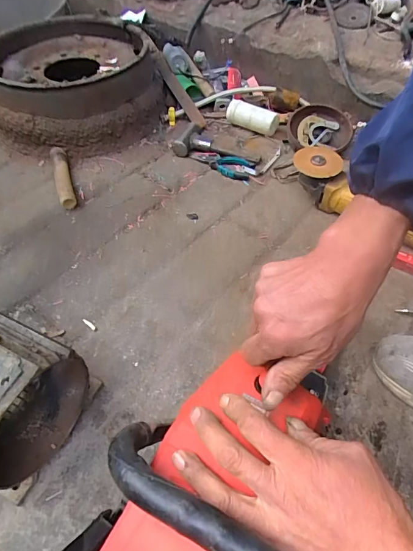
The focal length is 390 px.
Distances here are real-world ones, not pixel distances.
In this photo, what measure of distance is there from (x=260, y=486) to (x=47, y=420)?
354 millimetres

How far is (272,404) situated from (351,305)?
0.104 m

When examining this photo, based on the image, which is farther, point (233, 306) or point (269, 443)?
point (233, 306)

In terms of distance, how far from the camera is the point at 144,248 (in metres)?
0.739

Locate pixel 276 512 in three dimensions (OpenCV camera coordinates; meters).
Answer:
(0.049, 0.165, 0.273)

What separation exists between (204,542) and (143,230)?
60.0cm

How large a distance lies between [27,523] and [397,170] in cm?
54.5

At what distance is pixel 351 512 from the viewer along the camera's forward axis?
255mm

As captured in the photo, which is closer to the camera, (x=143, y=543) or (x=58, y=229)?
(x=143, y=543)

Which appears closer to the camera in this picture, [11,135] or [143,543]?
[143,543]

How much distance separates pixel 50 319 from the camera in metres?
0.649

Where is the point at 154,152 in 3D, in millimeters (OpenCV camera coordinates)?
(-128, -300, 950)

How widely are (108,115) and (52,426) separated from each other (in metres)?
0.698

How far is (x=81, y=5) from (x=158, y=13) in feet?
1.344

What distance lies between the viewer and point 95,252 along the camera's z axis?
0.739 m

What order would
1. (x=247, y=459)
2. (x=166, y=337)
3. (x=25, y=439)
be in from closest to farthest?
1. (x=247, y=459)
2. (x=25, y=439)
3. (x=166, y=337)

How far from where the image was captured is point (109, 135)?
92.5cm

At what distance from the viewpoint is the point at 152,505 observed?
26.5 cm

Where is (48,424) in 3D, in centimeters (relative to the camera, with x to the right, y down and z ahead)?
(-20.9, 19.7, 52.1)

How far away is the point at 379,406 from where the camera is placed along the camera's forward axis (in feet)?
1.763

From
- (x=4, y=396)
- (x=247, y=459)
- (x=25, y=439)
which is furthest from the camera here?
(x=25, y=439)

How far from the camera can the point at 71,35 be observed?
1126 mm

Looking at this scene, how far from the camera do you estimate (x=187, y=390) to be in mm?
561
